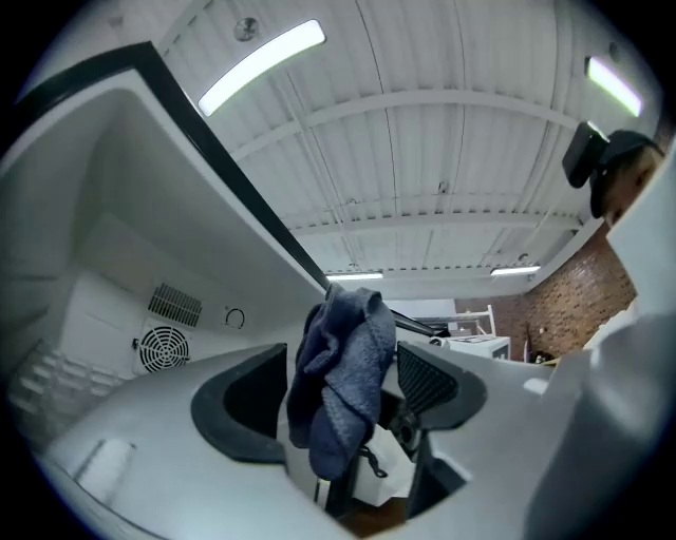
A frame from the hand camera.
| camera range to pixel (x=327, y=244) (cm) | 284.9 |
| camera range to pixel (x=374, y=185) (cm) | 182.2 |
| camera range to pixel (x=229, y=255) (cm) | 15.4 |
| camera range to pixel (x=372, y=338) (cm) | 8.1 |
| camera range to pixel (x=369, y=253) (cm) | 304.7 |
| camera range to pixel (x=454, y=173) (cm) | 147.8 |
